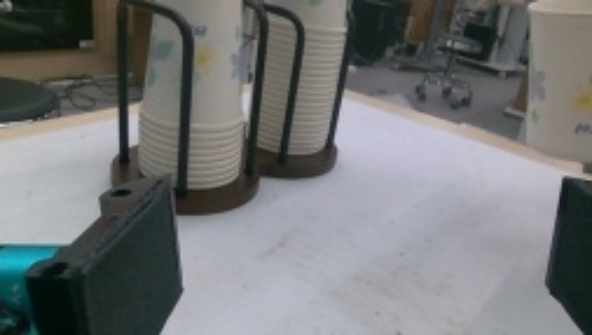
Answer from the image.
i need the depth for pixel (317, 172)
(A) 114.2 cm
(B) 26.1 cm
(C) 42.7 cm
(D) 69.8 cm
C
checking depth order, pixel (57, 209) or pixel (10, 92) nearer the camera?
(A) pixel (10, 92)
(B) pixel (57, 209)
B
Estimate the camera's range to pixel (31, 291).
(A) 6.5 cm
(B) 4.6 cm
A
Find the distance between pixel (31, 291) and pixel (499, 80).
(A) 634.0 cm
(B) 1265.5 cm
(C) 448.7 cm
(D) 895.7 cm
C
Pixel (499, 80) is less than 300 cm from camera, true?
(A) Yes
(B) No
B
How far away does pixel (389, 52) sit from the point where this was shot?
(A) 230.2 cm
(B) 76.2 cm
(C) 400.2 cm
(D) 132.5 cm
C
Could you tell me how far apart pixel (389, 52) and pixel (317, 172) really are?
(A) 182.9 cm
(B) 127.7 cm
(C) 262.1 cm
(D) 375.5 cm
D
Would you say pixel (391, 308) lies more than 10 cm from where the camera is?
(A) No
(B) Yes
B
